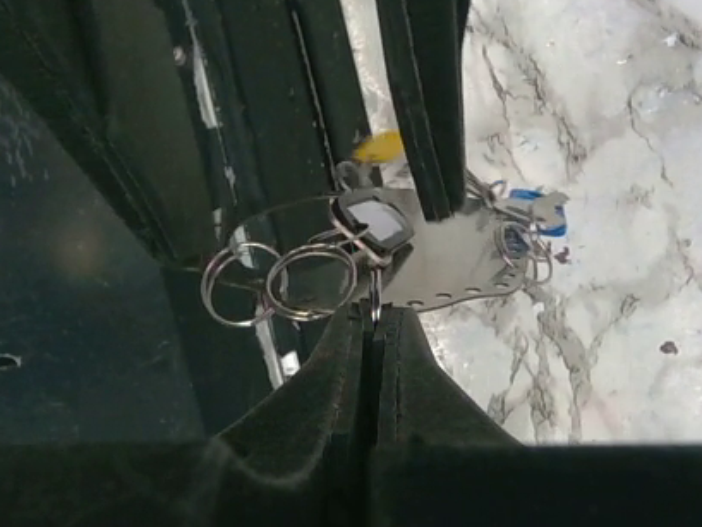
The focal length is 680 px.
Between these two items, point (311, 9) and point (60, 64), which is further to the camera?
point (311, 9)

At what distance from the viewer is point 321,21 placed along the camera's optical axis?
1.317ft

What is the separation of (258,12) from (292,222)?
129mm

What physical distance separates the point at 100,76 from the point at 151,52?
2.1cm

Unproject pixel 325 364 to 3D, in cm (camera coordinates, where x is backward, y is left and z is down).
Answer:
(-10.3, 0.4, 1.5)

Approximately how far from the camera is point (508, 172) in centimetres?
38.1

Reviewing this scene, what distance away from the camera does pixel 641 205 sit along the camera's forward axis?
1.189 ft

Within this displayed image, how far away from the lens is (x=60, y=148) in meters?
0.455

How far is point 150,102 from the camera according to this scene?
0.379ft

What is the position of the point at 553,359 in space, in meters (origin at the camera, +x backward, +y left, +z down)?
(-0.388, -0.118, 0.056)

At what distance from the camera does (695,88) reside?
346 mm

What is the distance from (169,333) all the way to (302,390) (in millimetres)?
376

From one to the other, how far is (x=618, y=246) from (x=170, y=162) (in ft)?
1.014

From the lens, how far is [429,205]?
11.4 cm

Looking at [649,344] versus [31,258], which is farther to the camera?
[31,258]

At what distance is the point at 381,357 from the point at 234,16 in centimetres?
35.7

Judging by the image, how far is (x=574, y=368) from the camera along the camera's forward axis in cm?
38.5

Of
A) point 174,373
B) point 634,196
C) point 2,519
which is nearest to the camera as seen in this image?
point 2,519

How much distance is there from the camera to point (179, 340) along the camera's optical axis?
45.0cm

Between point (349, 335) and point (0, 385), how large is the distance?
0.452 meters

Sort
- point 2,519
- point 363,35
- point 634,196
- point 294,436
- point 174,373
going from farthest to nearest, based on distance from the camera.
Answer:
point 174,373 → point 363,35 → point 634,196 → point 294,436 → point 2,519

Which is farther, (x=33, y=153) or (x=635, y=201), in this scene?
(x=33, y=153)

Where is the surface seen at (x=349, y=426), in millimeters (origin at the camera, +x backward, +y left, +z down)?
(-80, 0, 19)
